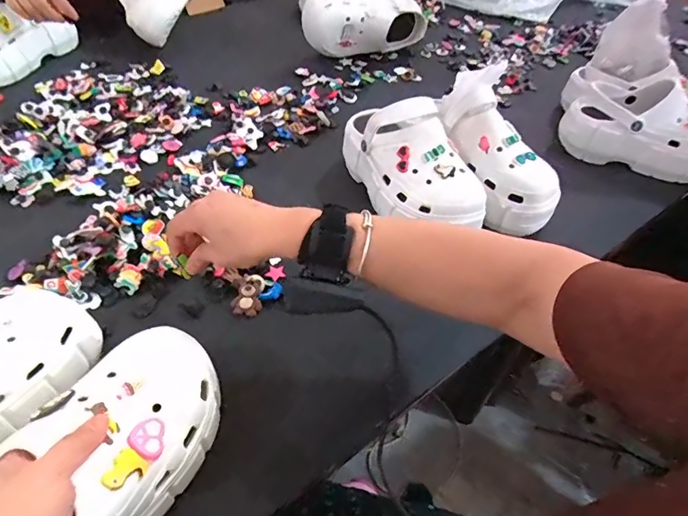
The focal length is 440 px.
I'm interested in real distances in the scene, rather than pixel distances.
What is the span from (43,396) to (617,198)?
0.828 metres

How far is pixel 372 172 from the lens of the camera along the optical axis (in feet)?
1.923

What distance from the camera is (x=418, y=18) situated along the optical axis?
911 millimetres

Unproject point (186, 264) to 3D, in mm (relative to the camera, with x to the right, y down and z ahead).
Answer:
(-158, 6, 441)

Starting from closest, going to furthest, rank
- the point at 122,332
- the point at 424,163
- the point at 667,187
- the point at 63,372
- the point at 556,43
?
1. the point at 63,372
2. the point at 122,332
3. the point at 424,163
4. the point at 667,187
5. the point at 556,43

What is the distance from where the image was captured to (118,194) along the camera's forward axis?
0.604 meters

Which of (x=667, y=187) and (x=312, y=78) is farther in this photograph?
(x=312, y=78)

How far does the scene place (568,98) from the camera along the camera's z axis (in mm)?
785

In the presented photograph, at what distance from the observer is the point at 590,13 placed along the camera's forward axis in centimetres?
120.2

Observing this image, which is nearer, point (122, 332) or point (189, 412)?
point (189, 412)

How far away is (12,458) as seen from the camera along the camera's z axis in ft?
0.892

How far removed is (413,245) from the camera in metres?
0.378

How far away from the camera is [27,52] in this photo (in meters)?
0.798

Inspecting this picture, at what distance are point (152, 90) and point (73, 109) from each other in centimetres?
12.6

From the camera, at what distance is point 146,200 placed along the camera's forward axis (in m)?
0.568

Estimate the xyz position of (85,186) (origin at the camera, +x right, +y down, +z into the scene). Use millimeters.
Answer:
(-355, -98, 605)

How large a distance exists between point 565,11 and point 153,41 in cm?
102.7

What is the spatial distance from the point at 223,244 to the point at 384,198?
24.7 centimetres

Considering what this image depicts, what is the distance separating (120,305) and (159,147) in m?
0.288

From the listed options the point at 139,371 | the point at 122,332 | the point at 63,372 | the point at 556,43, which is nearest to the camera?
the point at 139,371

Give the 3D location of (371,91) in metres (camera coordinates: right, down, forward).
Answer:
(0.053, -0.318, 0.843)

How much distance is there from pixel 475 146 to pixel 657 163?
32.1 cm

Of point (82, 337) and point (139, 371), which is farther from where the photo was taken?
point (82, 337)
